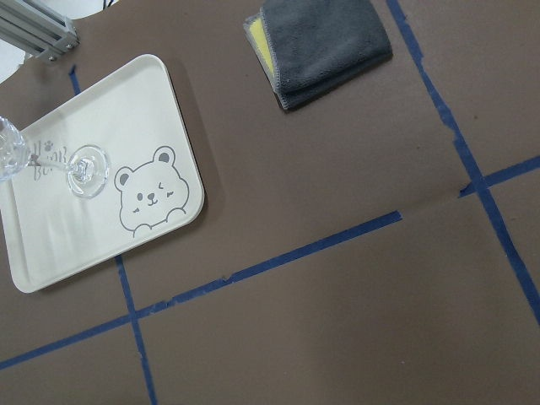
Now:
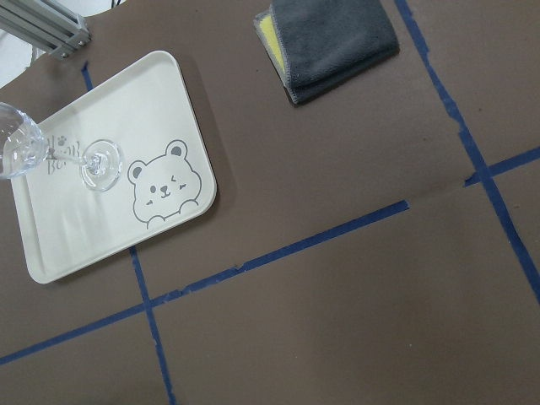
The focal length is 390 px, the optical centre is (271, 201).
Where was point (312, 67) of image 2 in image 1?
[303, 73]
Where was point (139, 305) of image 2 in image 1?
[125, 316]
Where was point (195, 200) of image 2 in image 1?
[182, 208]
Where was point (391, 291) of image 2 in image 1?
[383, 305]
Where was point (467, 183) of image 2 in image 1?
[462, 194]
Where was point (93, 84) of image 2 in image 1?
[80, 88]
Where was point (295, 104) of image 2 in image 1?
[285, 110]
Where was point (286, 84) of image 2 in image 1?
[276, 90]
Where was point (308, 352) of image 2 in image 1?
[297, 368]
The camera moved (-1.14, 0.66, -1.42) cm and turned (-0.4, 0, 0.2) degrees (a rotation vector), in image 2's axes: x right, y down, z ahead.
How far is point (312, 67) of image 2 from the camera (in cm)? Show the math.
In image 1: (303, 73)
Lens distortion: small
Corrected for the turn = (303, 73) rotated by (0.4, 0, -0.2) degrees = (303, 70)
Shift in x = 303 − 312 = -9 px, too small to triangulate
Depth by eye ≈ 41.2 cm
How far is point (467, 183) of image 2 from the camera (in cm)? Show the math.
In image 1: (462, 194)
Lens distortion: small
Corrected for the turn = (462, 194) rotated by (0.4, 0, -0.2) degrees = (462, 191)
Shift in y = 191 − 183 = 8 px, too small to triangulate
Depth by eye ≈ 36.1 cm
